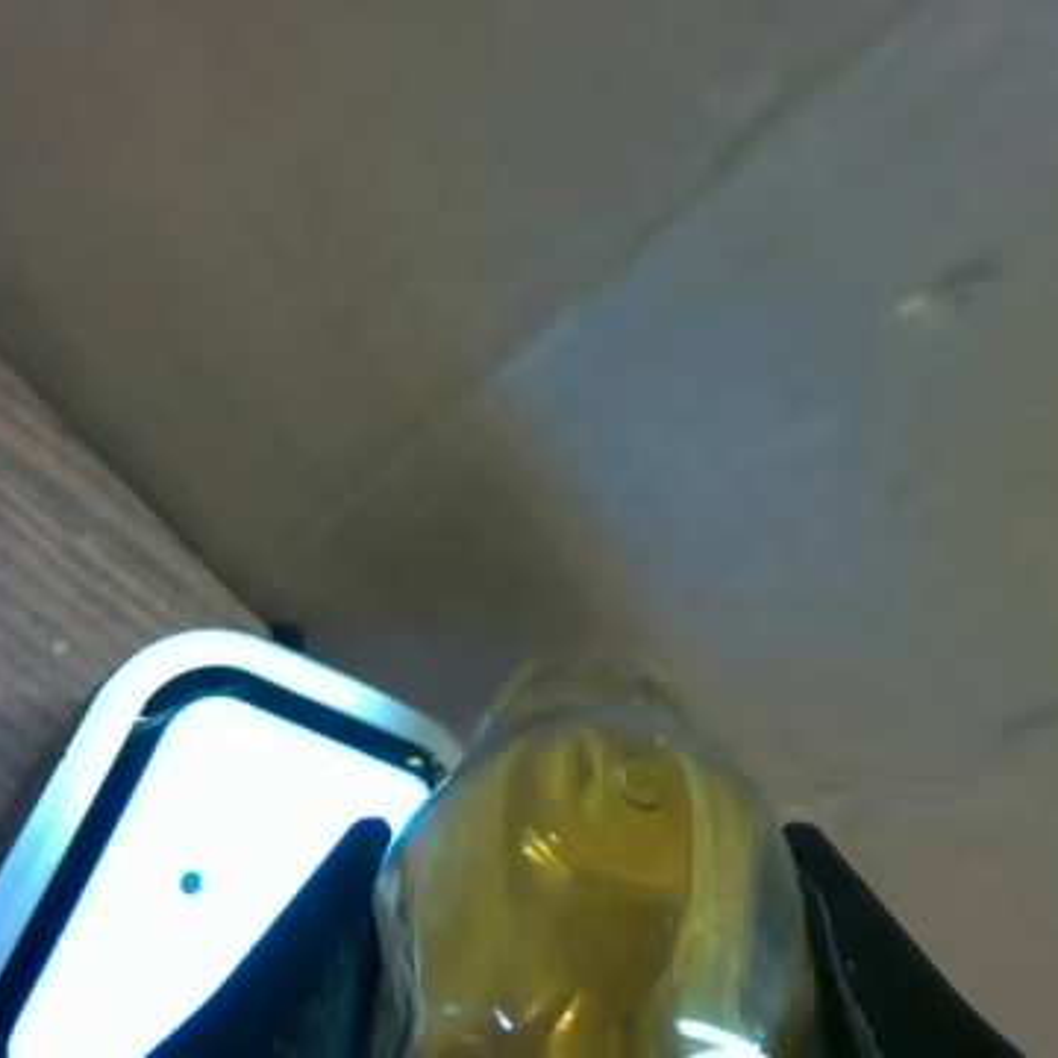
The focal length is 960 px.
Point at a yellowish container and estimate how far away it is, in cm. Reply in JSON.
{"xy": [583, 886], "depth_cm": 7.3}
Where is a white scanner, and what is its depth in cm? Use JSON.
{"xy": [160, 886], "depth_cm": 17.9}
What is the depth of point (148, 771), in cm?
18.1
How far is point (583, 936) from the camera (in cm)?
7.0
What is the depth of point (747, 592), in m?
0.234
